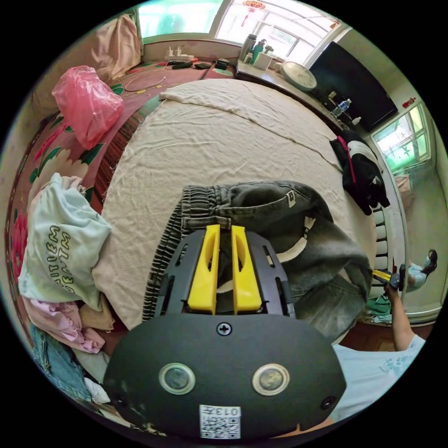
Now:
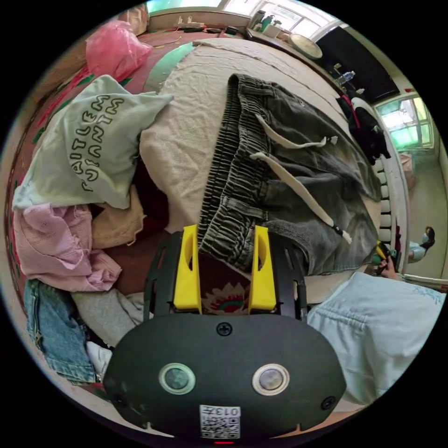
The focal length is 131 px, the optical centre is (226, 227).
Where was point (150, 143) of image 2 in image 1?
[99, 284]
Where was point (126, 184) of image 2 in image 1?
[96, 296]
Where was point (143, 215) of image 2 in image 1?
[112, 321]
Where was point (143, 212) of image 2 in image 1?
[111, 318]
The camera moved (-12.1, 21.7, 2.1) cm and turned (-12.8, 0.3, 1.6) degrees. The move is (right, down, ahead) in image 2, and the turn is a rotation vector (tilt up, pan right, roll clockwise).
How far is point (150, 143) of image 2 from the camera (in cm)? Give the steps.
Match in image 1: (99, 284)
Lens distortion: too large to triangulate
Depth ~ 16.9 cm
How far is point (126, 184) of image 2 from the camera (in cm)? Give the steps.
Match in image 1: (96, 296)
Lens distortion: too large to triangulate
Depth ~ 20.6 cm
